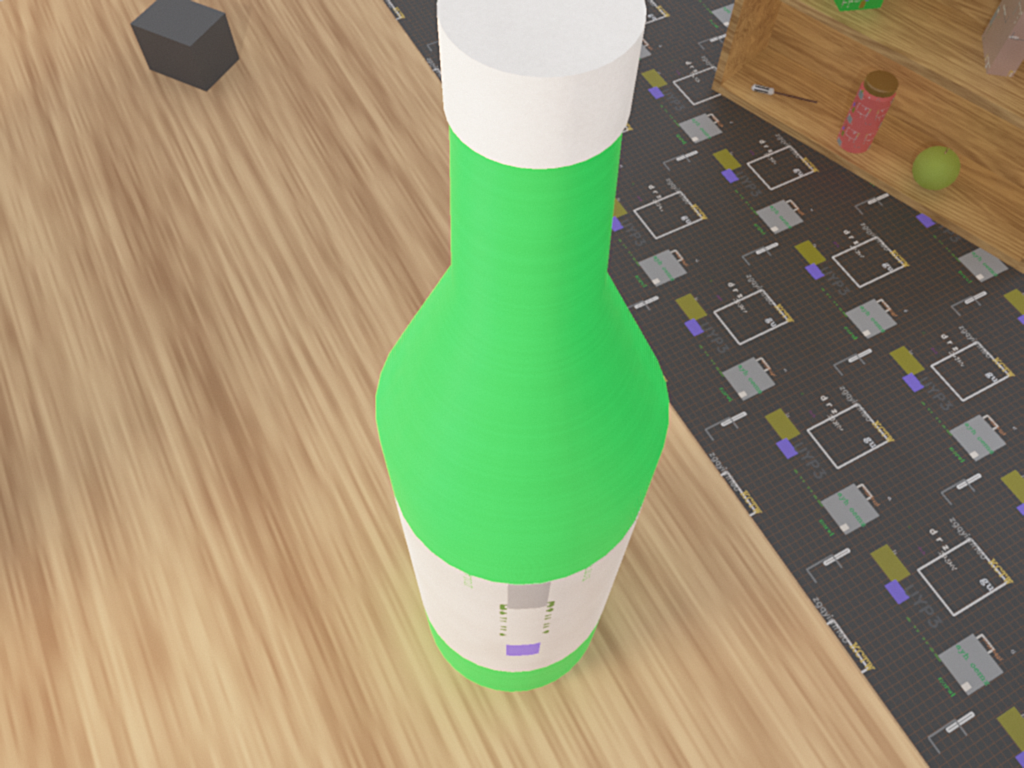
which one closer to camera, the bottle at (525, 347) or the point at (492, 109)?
Looks like the point at (492, 109).
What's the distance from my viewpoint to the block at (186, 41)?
The camera is 51.9cm from the block at (186, 41).
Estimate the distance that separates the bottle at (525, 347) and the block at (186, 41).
It's about 44.8cm.
